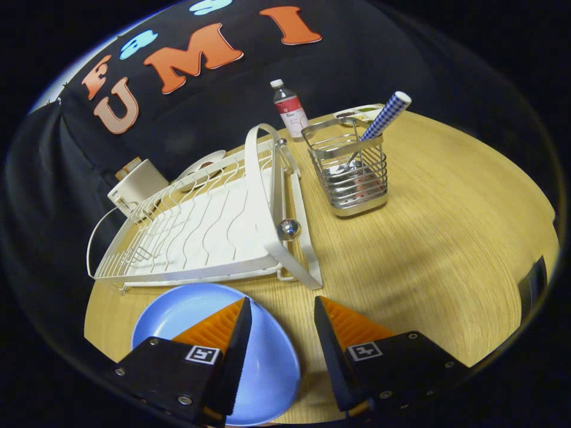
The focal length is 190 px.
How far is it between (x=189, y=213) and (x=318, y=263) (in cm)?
28.9

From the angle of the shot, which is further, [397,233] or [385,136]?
[385,136]

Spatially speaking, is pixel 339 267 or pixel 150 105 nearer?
pixel 339 267

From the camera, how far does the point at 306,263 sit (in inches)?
7.91

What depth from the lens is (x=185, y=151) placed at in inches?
27.78

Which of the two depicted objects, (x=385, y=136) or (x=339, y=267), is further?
(x=385, y=136)

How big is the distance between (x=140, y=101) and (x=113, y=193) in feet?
1.589

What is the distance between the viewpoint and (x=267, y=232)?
0.346ft

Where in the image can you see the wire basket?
[353, 172]

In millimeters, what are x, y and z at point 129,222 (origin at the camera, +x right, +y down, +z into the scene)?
(-348, 16, 335)

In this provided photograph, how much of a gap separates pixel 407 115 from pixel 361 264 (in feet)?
1.631

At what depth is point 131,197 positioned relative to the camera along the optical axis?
17.46 inches

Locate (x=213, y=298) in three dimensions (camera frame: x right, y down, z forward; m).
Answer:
(-0.080, 0.108, 0.189)

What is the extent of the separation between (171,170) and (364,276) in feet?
2.948

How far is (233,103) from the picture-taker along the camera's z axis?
1.927 ft

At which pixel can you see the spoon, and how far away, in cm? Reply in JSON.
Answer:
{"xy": [386, 116], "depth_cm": 11.4}

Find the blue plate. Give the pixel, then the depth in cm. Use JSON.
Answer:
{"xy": [262, 362], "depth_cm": 12.1}

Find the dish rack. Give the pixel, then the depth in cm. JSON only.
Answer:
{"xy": [207, 232], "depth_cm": 29.5}

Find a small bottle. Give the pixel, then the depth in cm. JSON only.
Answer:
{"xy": [289, 110], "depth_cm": 38.3}

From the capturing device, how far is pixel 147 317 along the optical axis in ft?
0.571

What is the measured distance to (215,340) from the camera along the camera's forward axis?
0.079 meters

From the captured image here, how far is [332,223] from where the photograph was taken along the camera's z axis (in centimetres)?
22.6

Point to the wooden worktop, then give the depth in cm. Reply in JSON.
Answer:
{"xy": [427, 238], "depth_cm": 16.4}
